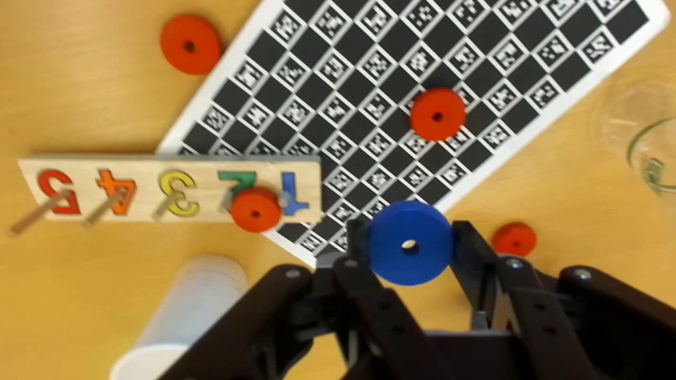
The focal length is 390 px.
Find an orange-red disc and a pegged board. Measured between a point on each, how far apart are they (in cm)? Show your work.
Orange-red disc: pixel (254, 207), depth: about 27.9 cm
Pegged board: pixel (151, 176), depth: about 27.7 cm
Difference in the image plane: about 7.7 cm
Depth difference = 27.9 - 27.7 = 0.2 cm
Total distance = sqrt(difference in the image plane^2 + depth difference^2) = sqrt(7.7^2 + 0.2^2) = 7.7 cm
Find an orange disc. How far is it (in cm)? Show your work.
Location: (188, 40)
Opposite edges: (171, 64), (210, 25)
Apparent size = sqrt((210 - 171)^2 + (64 - 25)^2) = 55 px
Physical size: about 3.6 cm
Depth = focal length * physical size / apparent size = 390 * 3.6 / 55 = 25.5 cm
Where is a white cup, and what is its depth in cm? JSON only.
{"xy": [207, 289], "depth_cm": 31.2}
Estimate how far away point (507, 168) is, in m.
0.315
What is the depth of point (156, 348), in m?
0.246
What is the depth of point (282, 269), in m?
0.118
